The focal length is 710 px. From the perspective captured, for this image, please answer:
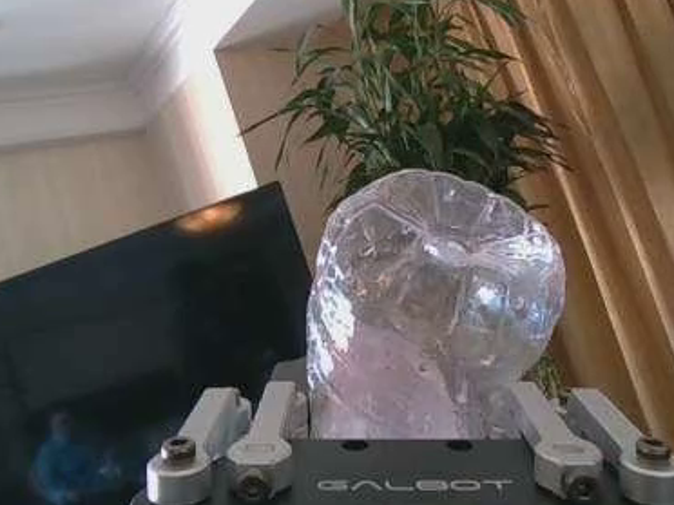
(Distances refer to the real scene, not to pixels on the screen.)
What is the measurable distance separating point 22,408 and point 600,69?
222.7cm

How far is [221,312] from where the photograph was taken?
8.084ft

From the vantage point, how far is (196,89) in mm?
2978

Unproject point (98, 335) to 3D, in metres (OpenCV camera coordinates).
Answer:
(-0.805, 0.280, 2.442)

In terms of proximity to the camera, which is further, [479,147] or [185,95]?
[185,95]

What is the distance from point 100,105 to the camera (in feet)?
10.988

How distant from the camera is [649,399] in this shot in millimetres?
2500

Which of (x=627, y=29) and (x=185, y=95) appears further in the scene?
(x=185, y=95)

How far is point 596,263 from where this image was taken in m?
2.556

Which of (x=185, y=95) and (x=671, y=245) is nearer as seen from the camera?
(x=671, y=245)

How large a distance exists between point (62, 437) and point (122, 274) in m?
0.558

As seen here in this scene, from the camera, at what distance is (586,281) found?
2.620m

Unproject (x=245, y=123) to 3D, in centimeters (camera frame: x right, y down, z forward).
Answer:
(-36.3, -51.5, 282.1)

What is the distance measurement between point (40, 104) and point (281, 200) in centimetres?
143.0

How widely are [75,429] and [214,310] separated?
585 mm

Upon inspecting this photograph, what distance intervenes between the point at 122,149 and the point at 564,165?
2064 millimetres

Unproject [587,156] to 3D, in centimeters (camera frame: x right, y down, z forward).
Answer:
(89.6, -34.4, 249.3)

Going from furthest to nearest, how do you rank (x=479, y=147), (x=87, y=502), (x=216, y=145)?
(x=216, y=145), (x=87, y=502), (x=479, y=147)

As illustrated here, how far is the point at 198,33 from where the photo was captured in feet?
9.336

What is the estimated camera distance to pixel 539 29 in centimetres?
252.1

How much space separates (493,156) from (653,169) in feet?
2.191

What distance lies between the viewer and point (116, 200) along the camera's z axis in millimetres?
3372

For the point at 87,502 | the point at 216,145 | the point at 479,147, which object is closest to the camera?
the point at 479,147
